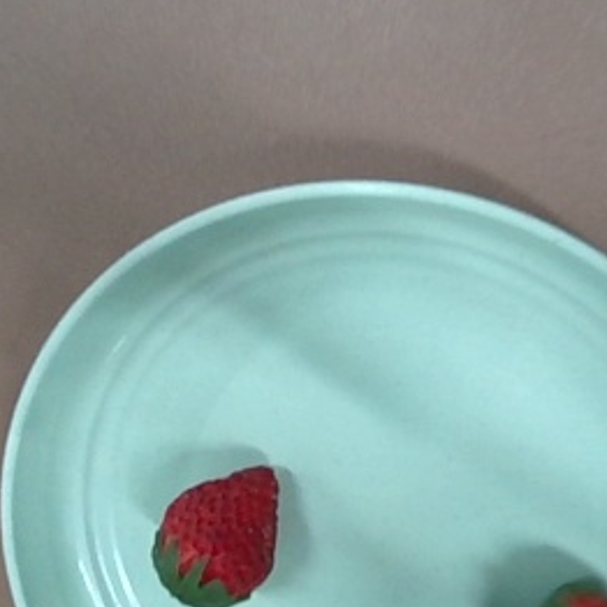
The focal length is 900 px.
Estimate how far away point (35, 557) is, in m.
0.247
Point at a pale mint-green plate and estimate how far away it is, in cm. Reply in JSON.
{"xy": [487, 415], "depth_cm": 22.5}
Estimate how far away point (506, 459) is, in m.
0.227
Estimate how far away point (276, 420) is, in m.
0.238
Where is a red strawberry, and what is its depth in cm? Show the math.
Position in the image: (218, 531)
Endpoints: (156, 538), (274, 538)
Apparent size = 274 - 156 = 118 px
Physical size ~ 3.0 cm
Depth = focal length * physical size / apparent size = 900 * 3.0 / 118 = 22.9 cm
